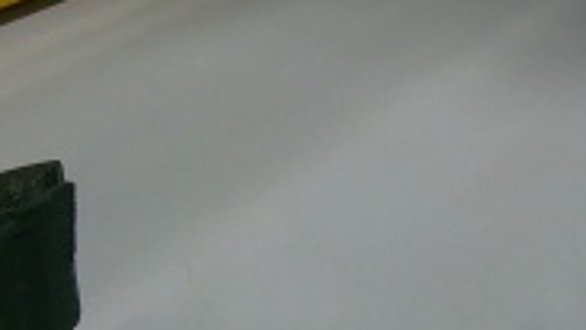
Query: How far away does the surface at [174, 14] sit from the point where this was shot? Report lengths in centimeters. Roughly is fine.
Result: The distance between the lens and the surface at [174, 14] is 28 cm.
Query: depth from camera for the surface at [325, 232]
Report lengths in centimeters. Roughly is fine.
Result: From the lens, the surface at [325, 232] is about 20 cm away.
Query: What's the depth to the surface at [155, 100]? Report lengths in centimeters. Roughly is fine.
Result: From the viewpoint of this photo, the surface at [155, 100] is 24 cm away.
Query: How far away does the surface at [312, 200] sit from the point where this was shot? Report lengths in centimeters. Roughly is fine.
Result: The surface at [312, 200] is at a depth of 21 cm.
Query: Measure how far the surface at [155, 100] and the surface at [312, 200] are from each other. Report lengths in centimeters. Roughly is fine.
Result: As the crow flies, the surface at [155, 100] to the surface at [312, 200] is 7 cm.
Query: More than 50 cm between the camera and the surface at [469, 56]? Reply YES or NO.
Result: NO
